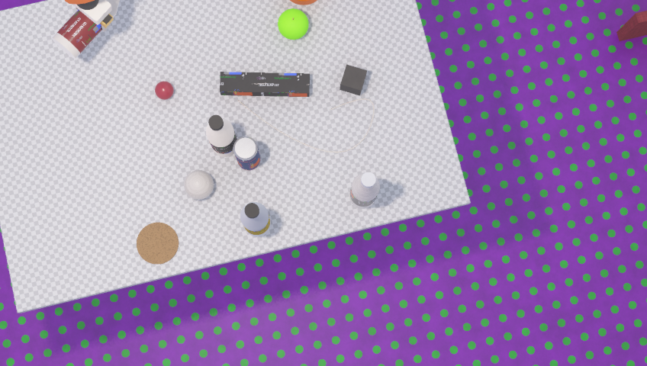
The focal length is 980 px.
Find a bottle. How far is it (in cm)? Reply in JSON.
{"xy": [364, 190], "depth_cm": 204.7}
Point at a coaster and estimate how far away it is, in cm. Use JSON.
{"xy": [157, 243], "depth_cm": 219.8}
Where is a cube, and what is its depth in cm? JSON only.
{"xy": [352, 80], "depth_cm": 222.0}
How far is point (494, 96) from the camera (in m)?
3.239
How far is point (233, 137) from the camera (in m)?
2.115
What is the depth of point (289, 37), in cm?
224.4
